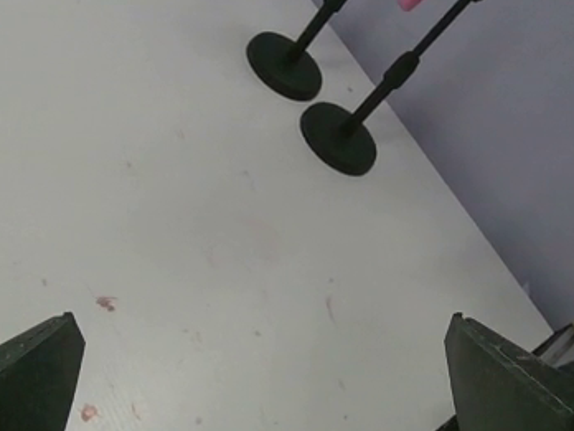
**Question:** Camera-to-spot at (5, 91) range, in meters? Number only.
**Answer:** 0.580

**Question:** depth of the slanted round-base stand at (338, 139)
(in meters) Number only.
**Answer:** 0.806

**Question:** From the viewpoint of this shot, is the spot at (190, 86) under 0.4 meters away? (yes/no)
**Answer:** No

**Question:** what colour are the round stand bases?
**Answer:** They're black.

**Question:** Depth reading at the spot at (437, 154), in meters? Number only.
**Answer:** 0.965

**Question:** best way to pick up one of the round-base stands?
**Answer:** Grip it by the upright pole and lift slowly so the base doesn't swing into the other stand.

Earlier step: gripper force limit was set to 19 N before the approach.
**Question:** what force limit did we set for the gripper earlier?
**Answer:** It was set to 19 N.

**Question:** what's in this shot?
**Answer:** Two round-base stands with poles on a stained, pale surface, with part of a small object at the top edge and gripper fingers in the lower corners.

